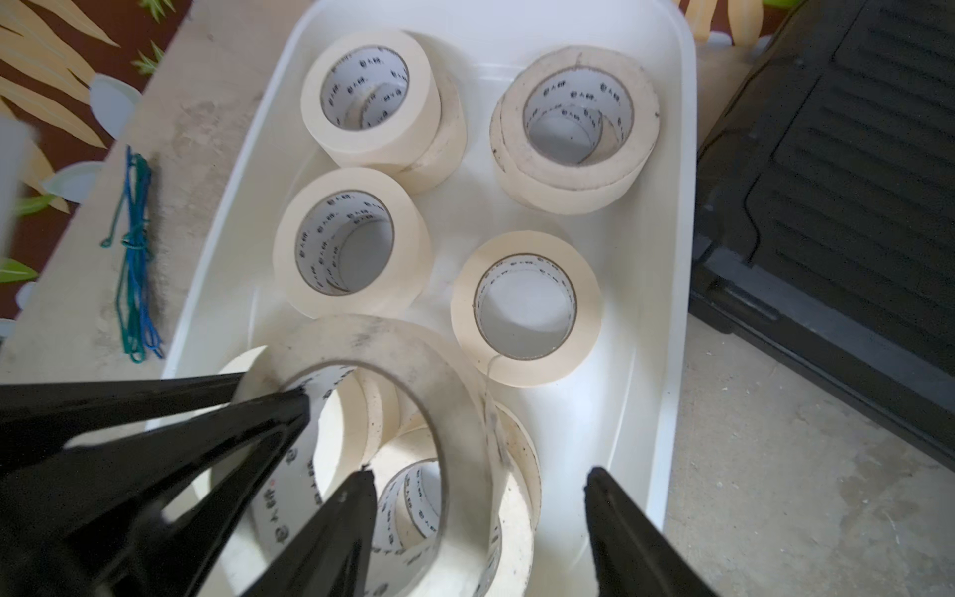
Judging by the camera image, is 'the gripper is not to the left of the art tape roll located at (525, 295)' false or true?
false
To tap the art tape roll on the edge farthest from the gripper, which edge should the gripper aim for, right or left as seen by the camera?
right
